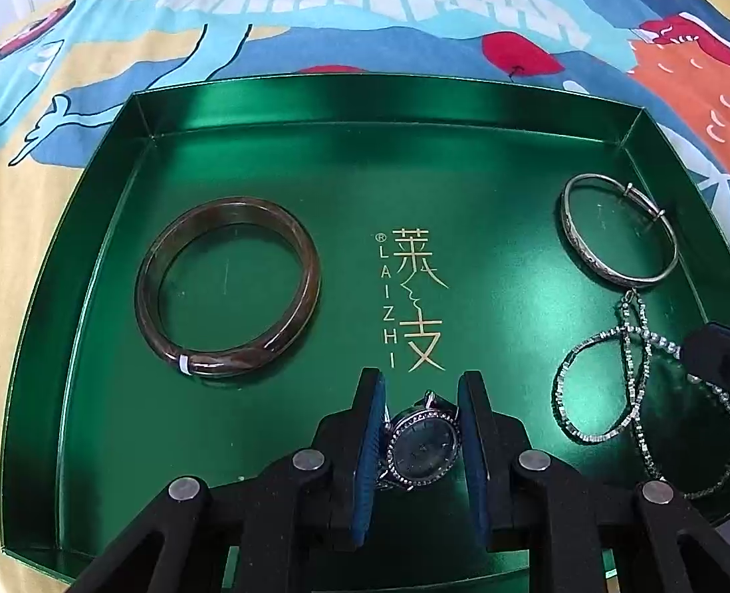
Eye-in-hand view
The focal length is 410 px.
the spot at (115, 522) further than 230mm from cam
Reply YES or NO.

NO

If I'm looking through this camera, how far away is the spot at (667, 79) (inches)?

9.5in

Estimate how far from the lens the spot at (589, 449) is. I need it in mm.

126mm

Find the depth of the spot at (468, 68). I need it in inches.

9.1in

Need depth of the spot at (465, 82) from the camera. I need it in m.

0.186m

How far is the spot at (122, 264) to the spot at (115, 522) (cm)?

10.9cm

